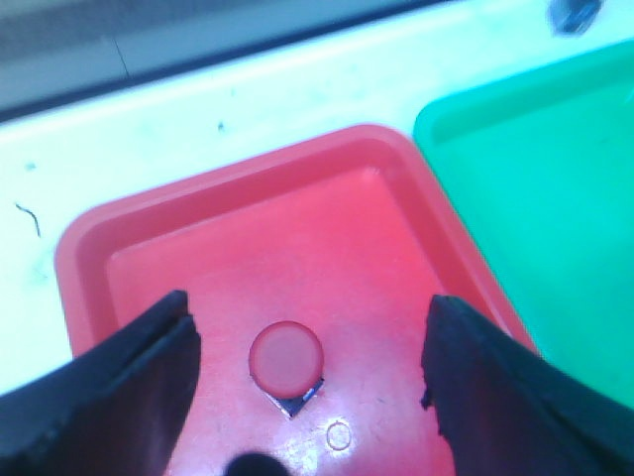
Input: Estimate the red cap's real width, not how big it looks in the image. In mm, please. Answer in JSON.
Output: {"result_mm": 37}
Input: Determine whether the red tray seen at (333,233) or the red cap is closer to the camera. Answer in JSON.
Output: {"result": "red cap"}
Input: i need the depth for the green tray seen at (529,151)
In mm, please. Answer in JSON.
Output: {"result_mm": 407}
